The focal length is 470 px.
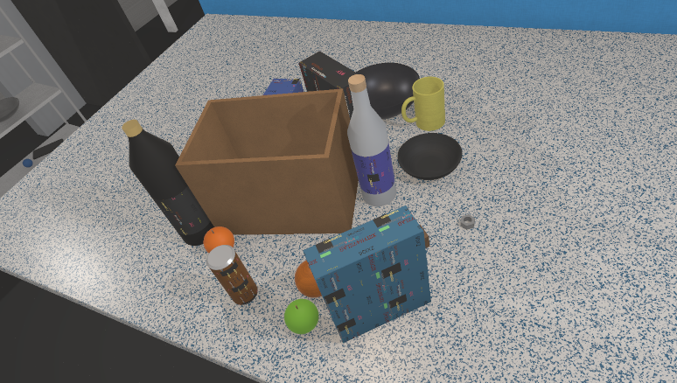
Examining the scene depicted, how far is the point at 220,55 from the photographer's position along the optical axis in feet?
5.254

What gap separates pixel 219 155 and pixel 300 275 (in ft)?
1.163

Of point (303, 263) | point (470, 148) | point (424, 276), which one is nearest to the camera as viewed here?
point (424, 276)

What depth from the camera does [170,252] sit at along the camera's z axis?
40.89 inches

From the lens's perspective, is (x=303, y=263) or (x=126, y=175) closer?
(x=303, y=263)

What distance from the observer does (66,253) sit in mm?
1102

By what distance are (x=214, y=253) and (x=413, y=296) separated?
0.357 meters

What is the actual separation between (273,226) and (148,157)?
284mm

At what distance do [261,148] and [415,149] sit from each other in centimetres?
35.6

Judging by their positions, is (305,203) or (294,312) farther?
(305,203)

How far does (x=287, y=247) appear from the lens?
982mm

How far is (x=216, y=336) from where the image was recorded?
874 millimetres

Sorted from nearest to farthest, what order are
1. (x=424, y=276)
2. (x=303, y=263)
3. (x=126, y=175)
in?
(x=424, y=276) → (x=303, y=263) → (x=126, y=175)

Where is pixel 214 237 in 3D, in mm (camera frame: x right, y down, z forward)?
(-255, 95, 964)

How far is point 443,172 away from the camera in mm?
1032

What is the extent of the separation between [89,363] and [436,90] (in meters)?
1.671

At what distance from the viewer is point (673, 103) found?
3.410 feet

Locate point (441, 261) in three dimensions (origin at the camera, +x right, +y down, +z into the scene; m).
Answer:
(0.195, 0.134, 0.885)

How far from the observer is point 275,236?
1009mm

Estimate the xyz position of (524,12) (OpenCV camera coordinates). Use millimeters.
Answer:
(528, -508, 1324)

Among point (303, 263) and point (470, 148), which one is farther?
point (470, 148)

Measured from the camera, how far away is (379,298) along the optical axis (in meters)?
0.760

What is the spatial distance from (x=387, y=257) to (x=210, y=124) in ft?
1.722
